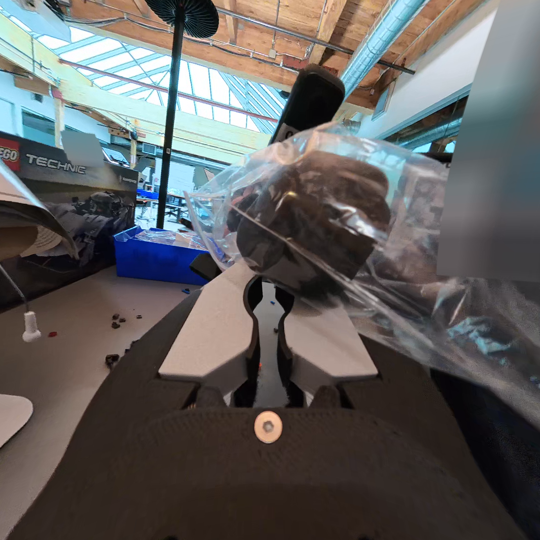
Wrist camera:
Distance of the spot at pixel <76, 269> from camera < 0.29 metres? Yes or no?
No
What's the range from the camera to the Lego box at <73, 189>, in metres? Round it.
0.44 metres
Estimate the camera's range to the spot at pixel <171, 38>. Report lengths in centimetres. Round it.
339 centimetres
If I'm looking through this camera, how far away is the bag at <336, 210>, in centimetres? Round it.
8 centimetres
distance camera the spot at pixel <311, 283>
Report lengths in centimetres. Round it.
8 centimetres
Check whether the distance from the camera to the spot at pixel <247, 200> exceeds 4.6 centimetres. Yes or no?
Yes
